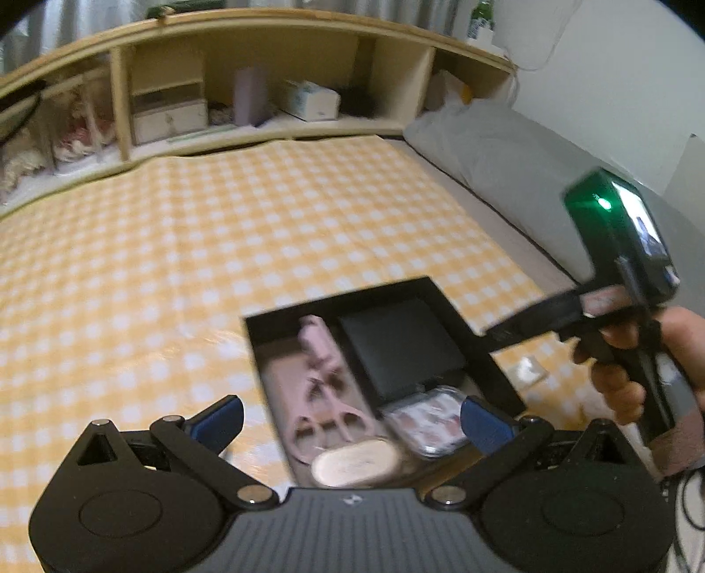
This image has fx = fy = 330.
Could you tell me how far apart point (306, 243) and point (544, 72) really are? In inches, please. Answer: 35.1 inches
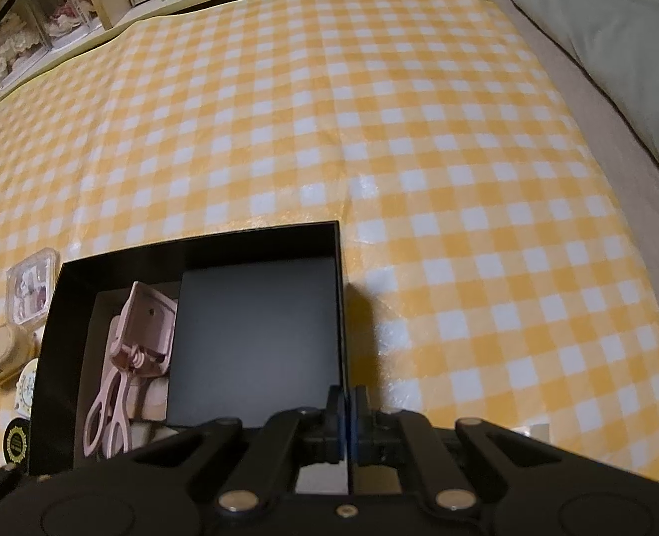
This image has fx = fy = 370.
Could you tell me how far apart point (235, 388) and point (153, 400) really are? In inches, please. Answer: 2.9 inches
